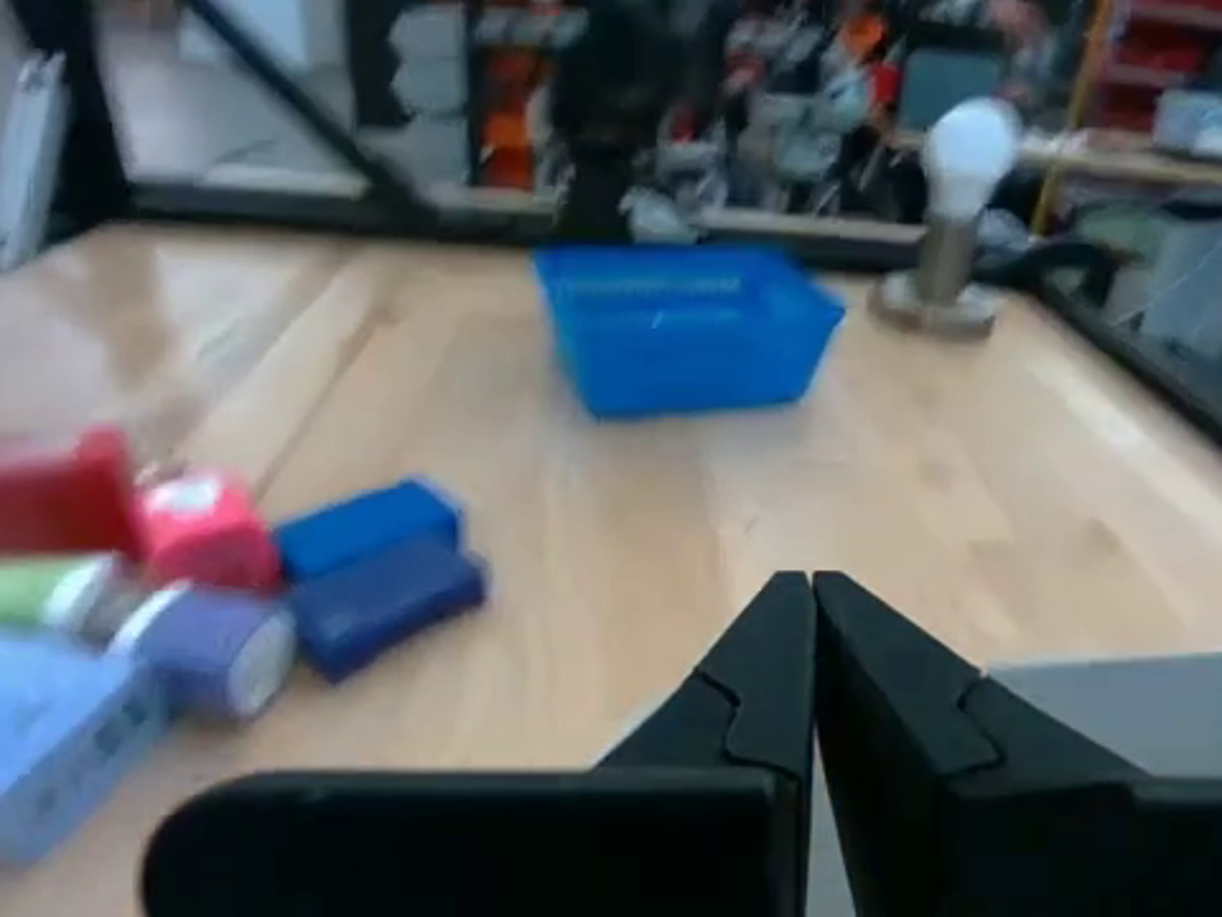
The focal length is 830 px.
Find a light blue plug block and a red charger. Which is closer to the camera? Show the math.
Light blue plug block: pixel (36, 717), depth ≈ 20.2 cm
Red charger: pixel (204, 533), depth ≈ 26.2 cm
Compare the depths: 20.2 < 26.2
Answer: light blue plug block
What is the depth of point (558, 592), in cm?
30.8
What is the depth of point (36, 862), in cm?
19.9
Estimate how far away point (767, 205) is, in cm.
213.1
